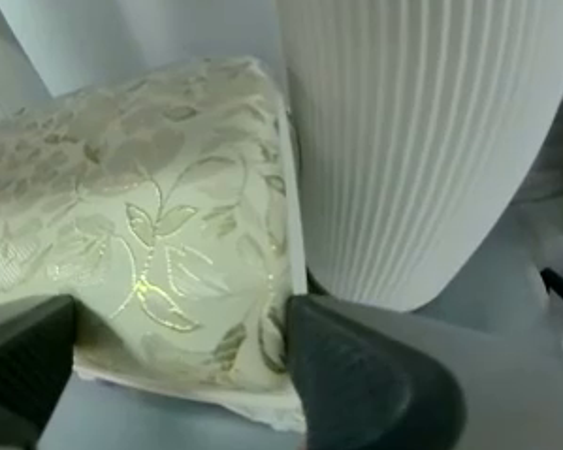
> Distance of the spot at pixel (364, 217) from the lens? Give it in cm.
It's 33.3 cm away.
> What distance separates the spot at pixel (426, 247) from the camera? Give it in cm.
I'd estimate 34.0 cm.
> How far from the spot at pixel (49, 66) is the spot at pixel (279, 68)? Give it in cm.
I get 59.2 cm.
